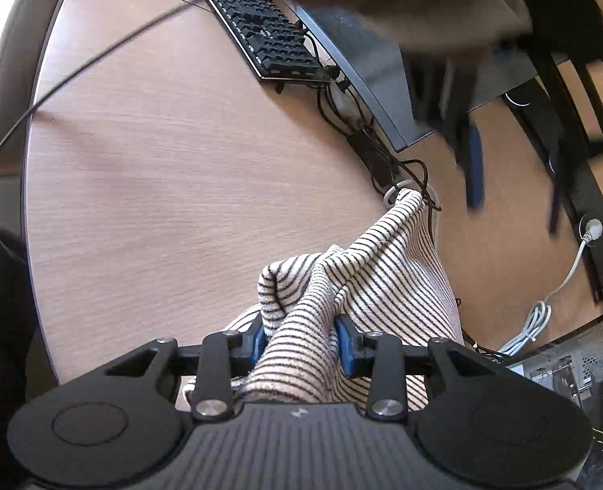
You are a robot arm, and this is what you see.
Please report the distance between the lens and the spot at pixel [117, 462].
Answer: Estimated at 35 mm.
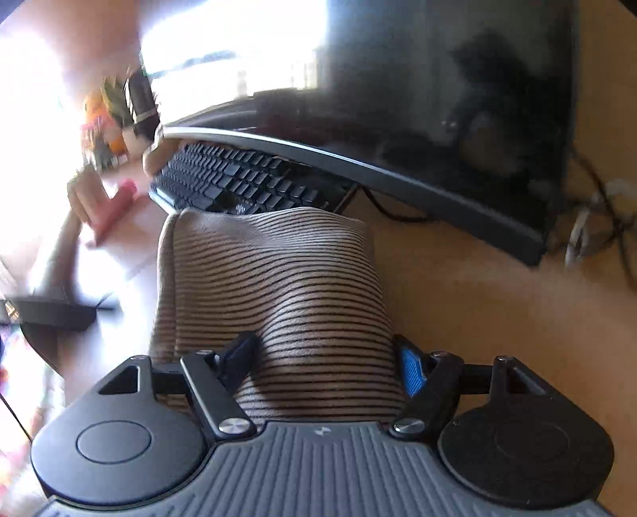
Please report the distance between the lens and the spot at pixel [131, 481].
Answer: Estimated at 35 mm.
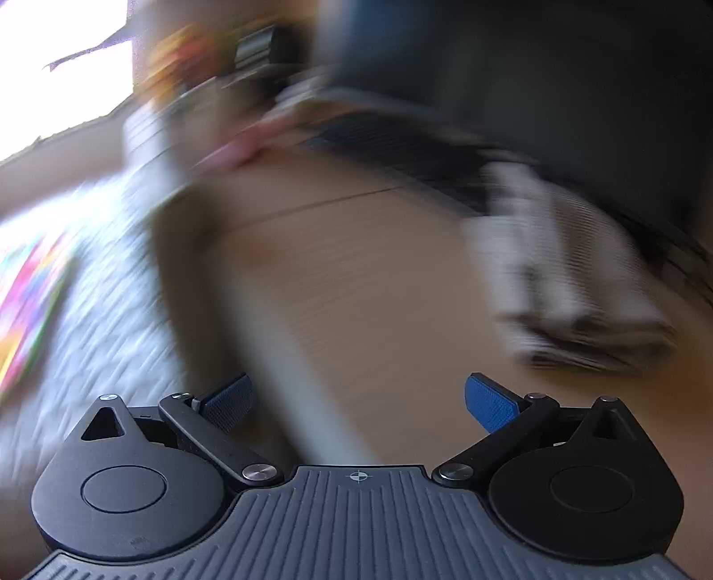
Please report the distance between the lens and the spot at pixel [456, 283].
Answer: Estimated at 308 mm.
